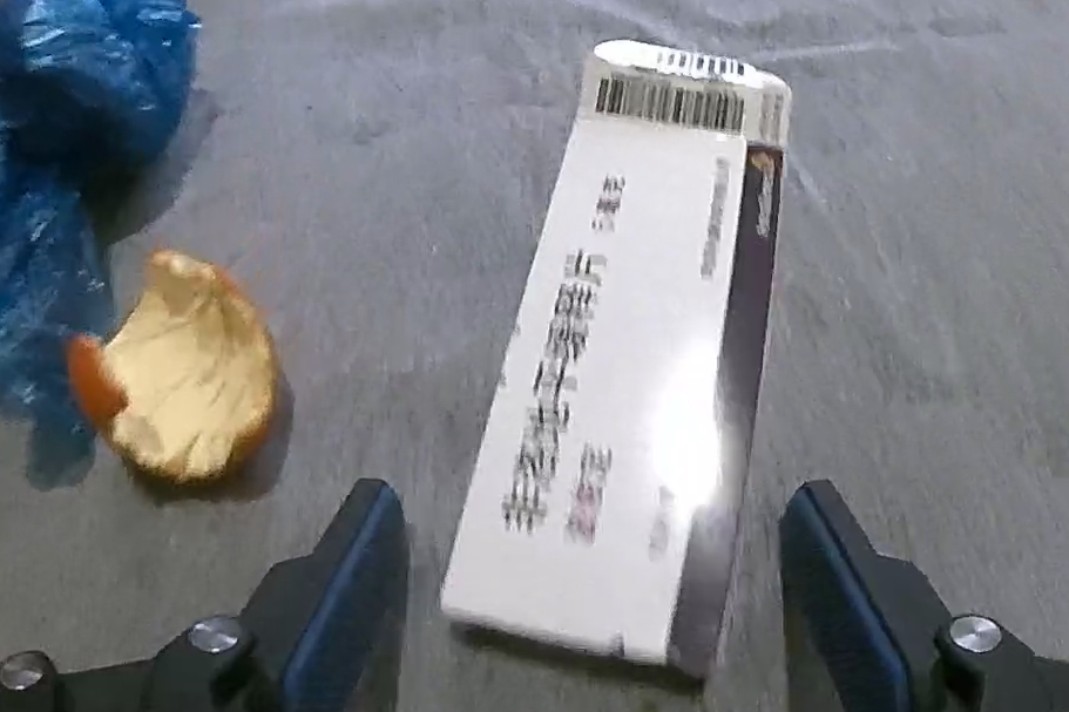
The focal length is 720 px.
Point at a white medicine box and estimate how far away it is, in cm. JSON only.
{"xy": [635, 388], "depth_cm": 12.3}
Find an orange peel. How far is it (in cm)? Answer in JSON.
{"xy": [189, 365], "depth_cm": 12.5}
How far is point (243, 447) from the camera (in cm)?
12.7
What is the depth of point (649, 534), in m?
0.114
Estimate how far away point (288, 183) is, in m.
0.173
